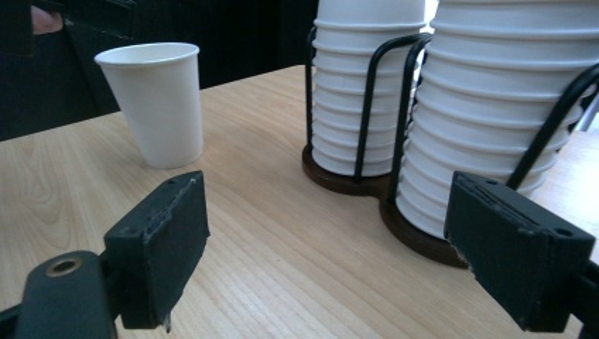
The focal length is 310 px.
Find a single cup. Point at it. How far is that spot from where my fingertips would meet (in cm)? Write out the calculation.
Where the fingertips would meet: at (322, 192), depth: about 11.2 cm
Single cup: at (156, 103), depth: about 26.8 cm
Ahead = object depth - fingertip depth = 26.8 - 11.2 = 15.6 cm
Right of the fingertips: about -13.3 cm
Down from the fingertips: about -6.6 cm
Distance = sqrt(ahead^2 + right^2 + down^2) = sqrt(15.6^2 + (-13.3)^2 + (-6.6)^2) = 21.5 cm
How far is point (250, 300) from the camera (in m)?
0.184
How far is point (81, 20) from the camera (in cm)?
20.0
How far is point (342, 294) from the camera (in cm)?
18.7
